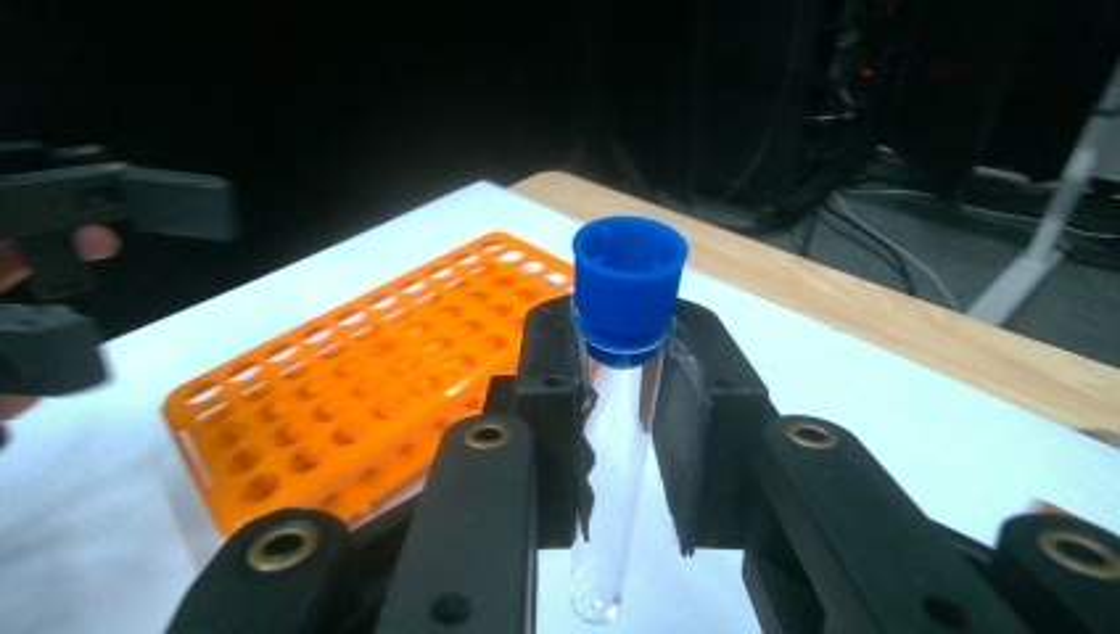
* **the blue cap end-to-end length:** 0.7 inches
